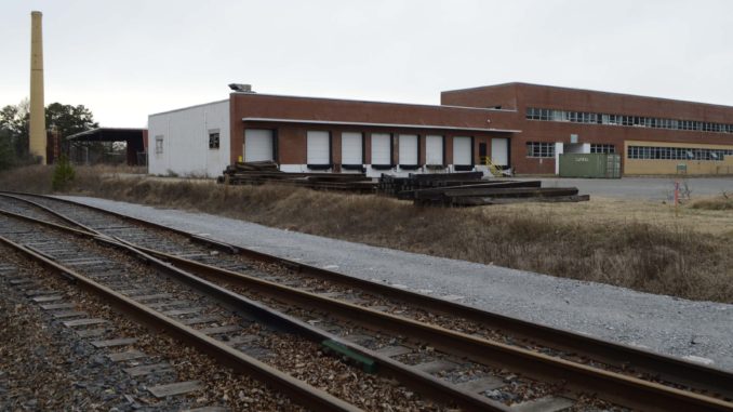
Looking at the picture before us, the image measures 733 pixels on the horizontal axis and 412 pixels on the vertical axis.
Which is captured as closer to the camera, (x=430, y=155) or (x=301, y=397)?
(x=301, y=397)

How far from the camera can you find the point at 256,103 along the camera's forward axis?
4497 centimetres

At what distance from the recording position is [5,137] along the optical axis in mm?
57656

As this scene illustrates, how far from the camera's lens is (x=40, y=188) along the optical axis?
42.1 m

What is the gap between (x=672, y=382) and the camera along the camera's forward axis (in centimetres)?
565

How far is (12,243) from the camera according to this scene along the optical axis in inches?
540

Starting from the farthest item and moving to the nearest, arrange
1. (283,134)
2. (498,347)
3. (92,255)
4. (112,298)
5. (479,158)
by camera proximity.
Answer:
(479,158), (283,134), (92,255), (112,298), (498,347)

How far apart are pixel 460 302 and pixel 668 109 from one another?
241ft

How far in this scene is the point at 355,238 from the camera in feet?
55.9

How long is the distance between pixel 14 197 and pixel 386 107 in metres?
26.5

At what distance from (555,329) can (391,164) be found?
4365 centimetres

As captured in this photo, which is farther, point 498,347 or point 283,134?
point 283,134

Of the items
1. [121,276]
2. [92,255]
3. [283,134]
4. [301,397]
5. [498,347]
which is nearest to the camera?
[301,397]

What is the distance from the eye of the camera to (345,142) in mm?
49031

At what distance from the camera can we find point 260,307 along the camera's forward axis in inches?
299

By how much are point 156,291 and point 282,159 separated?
36.6 m

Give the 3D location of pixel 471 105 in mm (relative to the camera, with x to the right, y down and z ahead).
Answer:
(10266, -9792, 66438)

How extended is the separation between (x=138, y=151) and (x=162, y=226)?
57.8m

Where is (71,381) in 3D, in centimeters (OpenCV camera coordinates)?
(-244, 145, 566)

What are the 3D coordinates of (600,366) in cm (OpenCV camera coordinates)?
(212, 145, 618)

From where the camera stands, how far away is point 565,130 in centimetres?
6394

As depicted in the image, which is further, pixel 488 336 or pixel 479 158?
pixel 479 158

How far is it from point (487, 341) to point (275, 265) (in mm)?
6262
